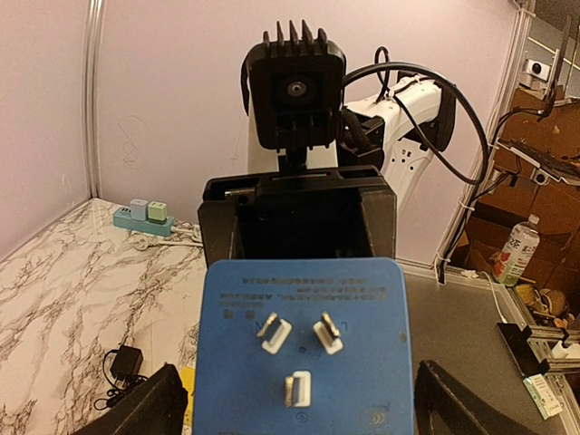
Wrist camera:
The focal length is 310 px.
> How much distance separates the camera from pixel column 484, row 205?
about 1844 mm
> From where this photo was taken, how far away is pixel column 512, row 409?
about 389 mm
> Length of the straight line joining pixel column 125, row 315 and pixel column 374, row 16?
about 754 mm
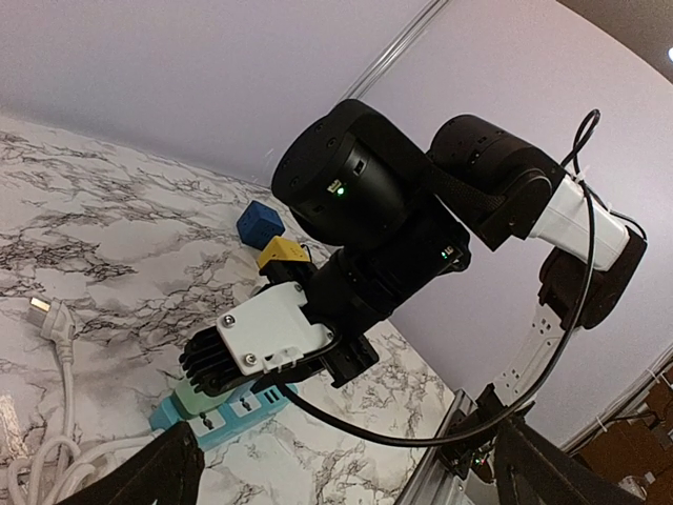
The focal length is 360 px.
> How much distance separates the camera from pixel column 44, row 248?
about 275 mm
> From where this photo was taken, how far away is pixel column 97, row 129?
about 504 mm
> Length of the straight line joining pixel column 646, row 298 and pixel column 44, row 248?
about 1022 mm
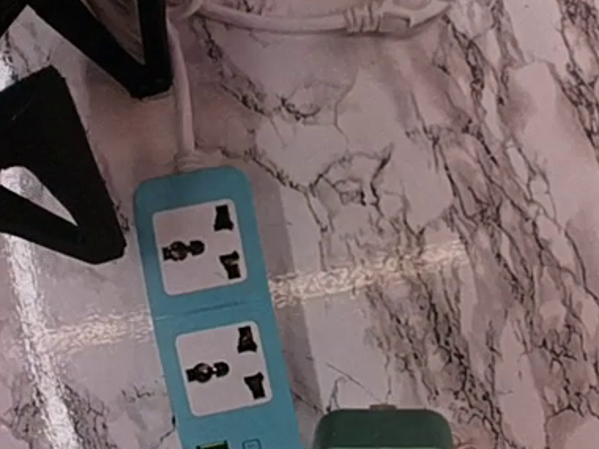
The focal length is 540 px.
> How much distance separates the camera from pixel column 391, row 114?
about 266 mm
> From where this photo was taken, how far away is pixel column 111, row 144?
about 244 mm
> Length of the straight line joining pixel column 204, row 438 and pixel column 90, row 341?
about 71 mm
